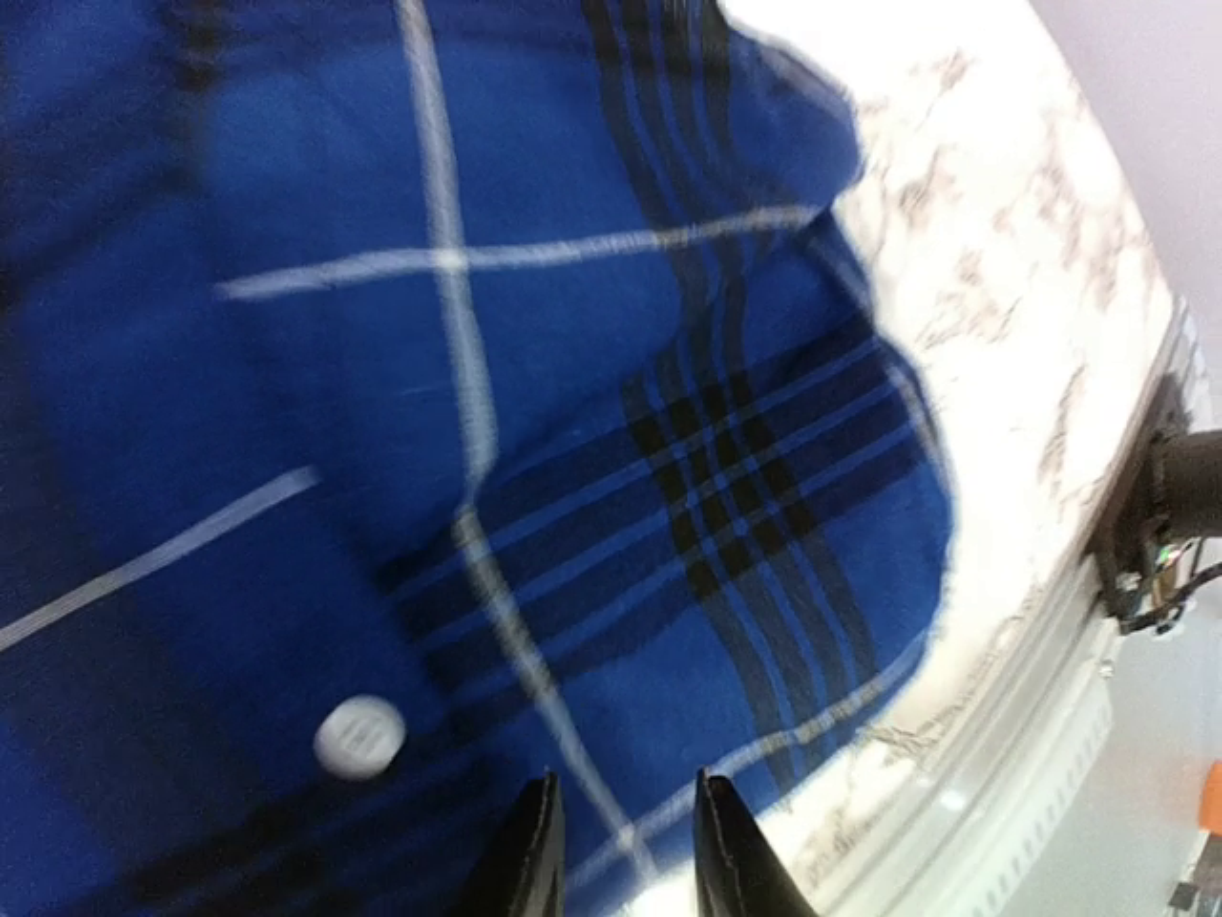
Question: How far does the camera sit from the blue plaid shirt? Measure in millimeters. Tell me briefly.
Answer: Around 86 millimetres.

